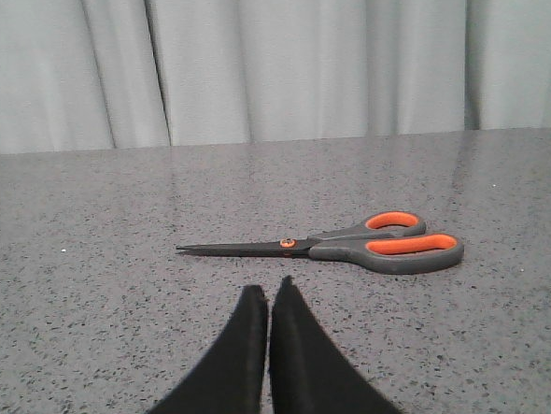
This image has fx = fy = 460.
I'd like to know the distance between the point at (344,270) and the point at (475,255).
[A] 51 mm
[B] 95 mm
=> [B]
I want to know how far the point at (386,4) is from the point at (149,381).
[A] 517 mm
[B] 907 mm
[C] 294 mm
[D] 1593 mm
=> [A]
Is it the case that the point at (268,225) lies farther from the camera than the point at (475,255)?
[A] Yes
[B] No
=> [A]
which one closer to camera, the point at (386,4) or the point at (344,270)?
[A] the point at (344,270)
[B] the point at (386,4)
=> [A]
In terms of distance to the camera, which is greater: the point at (149,381) or the point at (466,295)?
[A] the point at (149,381)
[B] the point at (466,295)
=> [B]
Has the point at (35,306) got more than 480 mm of space between it and the camera?
[A] Yes
[B] No
=> [B]
